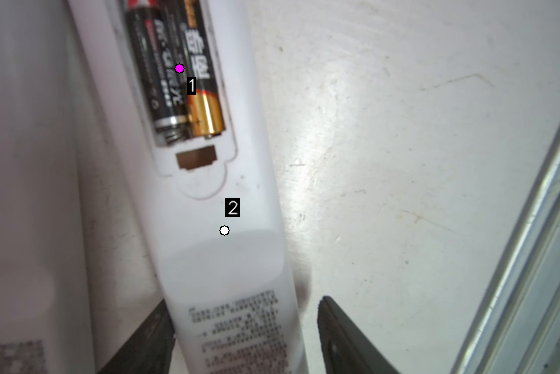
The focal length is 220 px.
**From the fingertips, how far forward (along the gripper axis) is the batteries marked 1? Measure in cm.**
1.0 cm

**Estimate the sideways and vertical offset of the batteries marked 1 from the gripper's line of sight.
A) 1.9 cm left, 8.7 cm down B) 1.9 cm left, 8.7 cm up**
B

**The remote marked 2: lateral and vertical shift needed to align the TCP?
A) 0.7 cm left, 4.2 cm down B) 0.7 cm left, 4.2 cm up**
B

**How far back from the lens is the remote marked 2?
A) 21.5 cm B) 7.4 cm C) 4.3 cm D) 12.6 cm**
B

